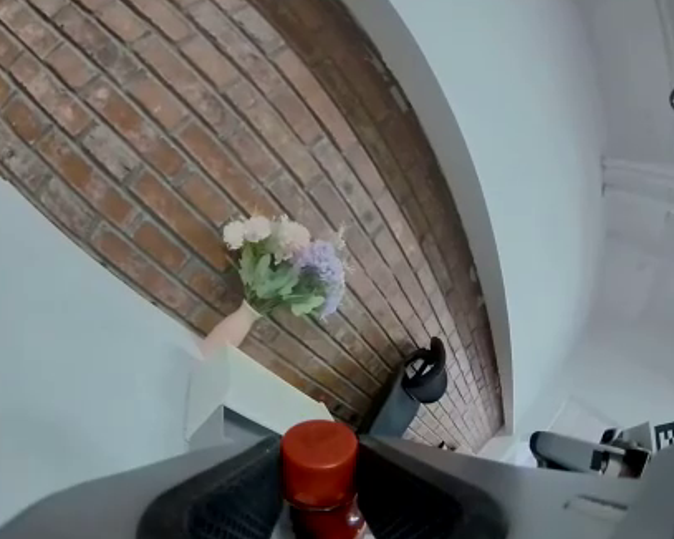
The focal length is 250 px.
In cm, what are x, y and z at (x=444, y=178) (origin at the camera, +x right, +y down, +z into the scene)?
(30.2, -26.3, 68.3)

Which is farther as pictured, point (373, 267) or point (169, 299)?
point (373, 267)

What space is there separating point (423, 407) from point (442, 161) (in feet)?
3.094

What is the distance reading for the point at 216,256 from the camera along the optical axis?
449 mm

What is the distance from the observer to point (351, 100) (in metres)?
0.508

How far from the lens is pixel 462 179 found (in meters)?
0.585

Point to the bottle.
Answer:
(320, 533)

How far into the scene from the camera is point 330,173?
52.6 cm

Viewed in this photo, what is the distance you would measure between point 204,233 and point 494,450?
2.793m

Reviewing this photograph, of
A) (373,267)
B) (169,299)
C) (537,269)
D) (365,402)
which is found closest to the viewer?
(169,299)

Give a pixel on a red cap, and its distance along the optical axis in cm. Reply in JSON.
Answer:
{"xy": [320, 461], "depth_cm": 7.3}

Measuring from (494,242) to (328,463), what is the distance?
0.734 metres

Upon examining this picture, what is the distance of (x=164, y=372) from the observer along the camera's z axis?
0.290m

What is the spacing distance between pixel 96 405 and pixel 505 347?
129.4 cm

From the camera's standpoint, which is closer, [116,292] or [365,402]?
[116,292]

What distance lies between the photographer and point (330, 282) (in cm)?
41.6

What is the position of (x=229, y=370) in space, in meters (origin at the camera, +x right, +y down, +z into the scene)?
(-0.128, 0.117, 0.261)

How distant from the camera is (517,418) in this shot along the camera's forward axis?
1547mm

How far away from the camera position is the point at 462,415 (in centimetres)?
122.5
